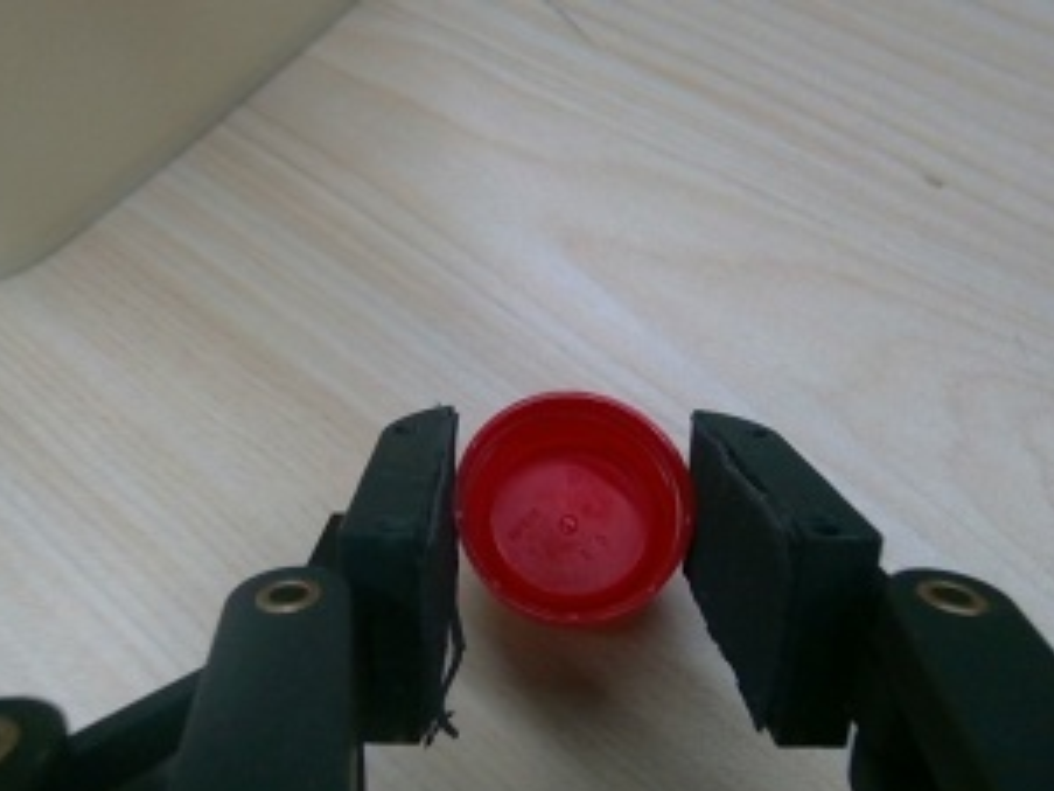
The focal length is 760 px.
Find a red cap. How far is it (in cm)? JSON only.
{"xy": [572, 484], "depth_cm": 9.5}
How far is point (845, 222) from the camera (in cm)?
14.9
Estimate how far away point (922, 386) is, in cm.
13.3
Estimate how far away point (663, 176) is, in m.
0.16
